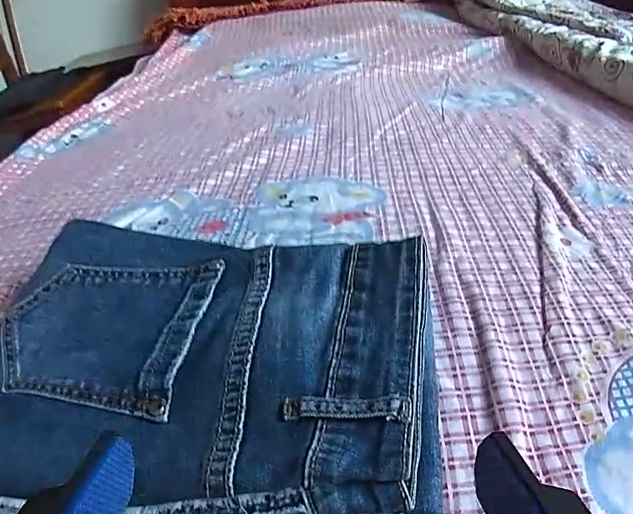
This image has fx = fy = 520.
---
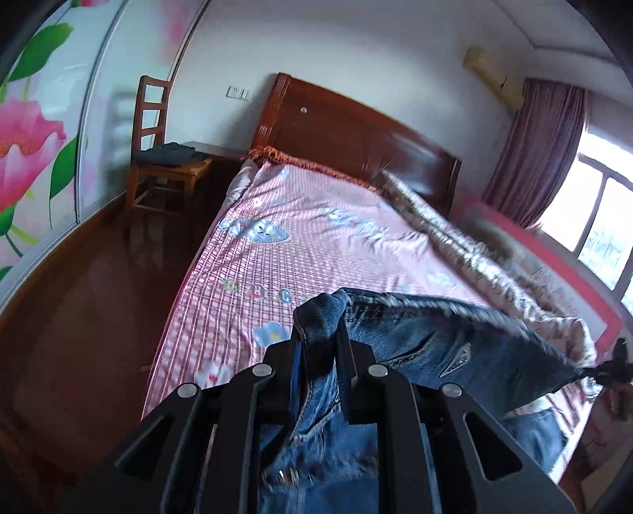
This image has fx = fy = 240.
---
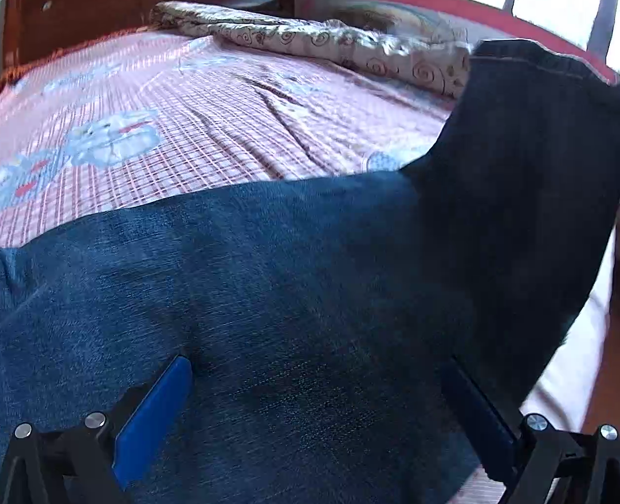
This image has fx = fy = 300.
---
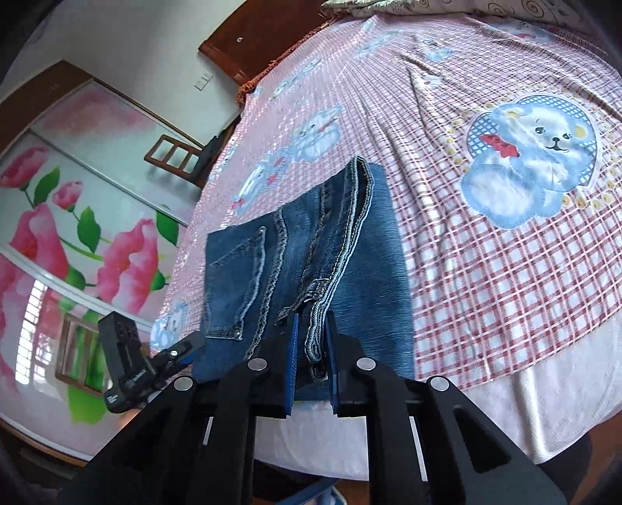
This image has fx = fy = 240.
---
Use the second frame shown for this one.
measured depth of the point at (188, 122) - 1.398 m
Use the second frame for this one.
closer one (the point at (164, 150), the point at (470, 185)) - the point at (164, 150)
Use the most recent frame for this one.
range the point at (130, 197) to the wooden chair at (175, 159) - 0.467 m
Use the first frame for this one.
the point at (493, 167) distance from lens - 0.514 m
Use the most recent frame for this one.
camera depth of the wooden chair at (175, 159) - 1.531 m
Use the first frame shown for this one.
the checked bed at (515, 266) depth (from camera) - 0.363 m
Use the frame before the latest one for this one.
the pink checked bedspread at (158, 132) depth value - 0.261 m
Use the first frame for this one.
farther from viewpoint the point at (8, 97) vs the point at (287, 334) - the point at (8, 97)
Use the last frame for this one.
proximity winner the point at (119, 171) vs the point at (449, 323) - the point at (449, 323)
